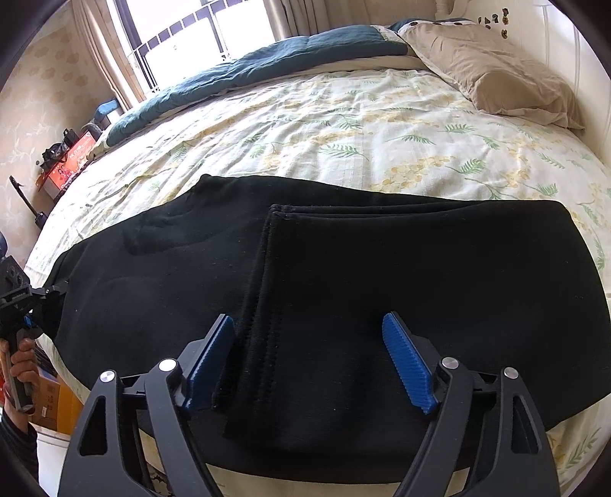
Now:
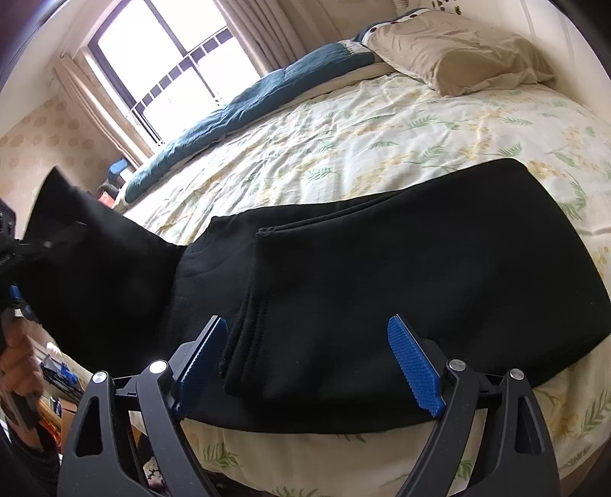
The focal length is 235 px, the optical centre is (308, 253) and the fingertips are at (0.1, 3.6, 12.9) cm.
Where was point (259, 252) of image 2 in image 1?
[276, 239]
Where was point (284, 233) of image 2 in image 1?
[311, 219]
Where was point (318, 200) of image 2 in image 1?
[343, 182]
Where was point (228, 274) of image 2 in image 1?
[218, 256]
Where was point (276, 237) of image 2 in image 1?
[300, 224]
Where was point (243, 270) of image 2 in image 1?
[240, 254]
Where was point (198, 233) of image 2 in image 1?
[181, 191]
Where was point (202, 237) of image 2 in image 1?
[185, 197]
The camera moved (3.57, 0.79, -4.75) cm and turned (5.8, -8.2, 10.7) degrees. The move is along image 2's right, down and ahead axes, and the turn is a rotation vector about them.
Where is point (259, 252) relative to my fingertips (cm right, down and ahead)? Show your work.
Same point in image 1: (276, 239)
Lens distortion: small
Without the rotation = (276, 239) rotated by (-5.8, 8.2, -10.7) degrees = (310, 266)
Parallax in x = 310 − 259 = 51 px
Pixels from centre = 310 − 308 = 2 px
Depth = (focal length × move right − pixels from centre × move ahead) / parallax = (235 × 3.57 − 2 × (-4.75)) / 51 = (838.95 − (-9.5)) / 51 = 848.45 / 51 = 16.6 cm
Right of the camera = (x − centre x) × depth / focal length = (259 − 308) × 16.6 / 235 = -3.5 cm
Down from the camera = (y − centre y) × depth / focal length = (252 − 253) × 16.6 / 235 = -0.1 cm
From the fingertips = (right, down, depth) − fingertips = (-3.5, -0.1, 16.6) − (0.1, 3.6, 12.9) = (-3.6, -3.7, 3.7) cm
Is that point where the fingertips would close? no
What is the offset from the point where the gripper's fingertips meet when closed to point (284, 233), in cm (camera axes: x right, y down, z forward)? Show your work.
Same point in image 1: (311, 219)
Lens distortion: small
Without the rotation = (311, 219) rotated by (-5.8, 8.2, -10.7) degrees = (340, 240)
Parallax in x = 340 − 284 = 56 px
Pixels from centre = 340 − 308 = 32 px
Depth = (focal length × move right − pixels from centre × move ahead) / parallax = (235 × 3.57 − 32 × (-4.75)) / 56 = (838.95 − (-152)) / 56 = 990.95 / 56 = 17.7 cm
Right of the camera = (x − centre x) × depth / focal length = (284 − 308) × 17.7 / 235 = -1.8 cm
Down from the camera = (y − centre y) × depth / focal length = (233 − 253) × 17.7 / 235 = -1.5 cm
From the fingertips = (right, down, depth) − fingertips = (-1.8, -1.5, 17.7) − (0.1, 3.6, 12.9) = (-1.9, -5.1, 4.8) cm
Is that point where the fingertips would close? no
